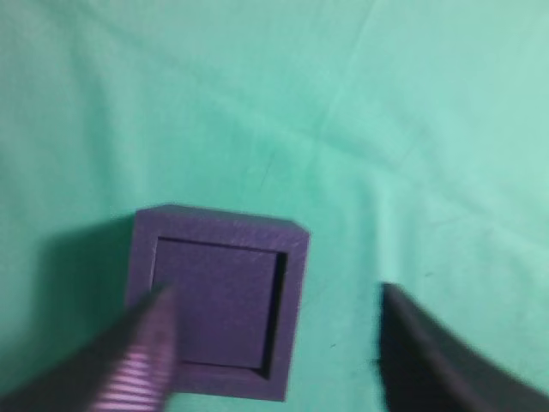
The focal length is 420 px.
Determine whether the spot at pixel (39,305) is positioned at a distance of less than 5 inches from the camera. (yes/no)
No

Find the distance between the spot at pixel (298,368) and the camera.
About 11.3 inches from the camera.

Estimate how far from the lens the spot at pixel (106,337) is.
Close to 3.3 inches.

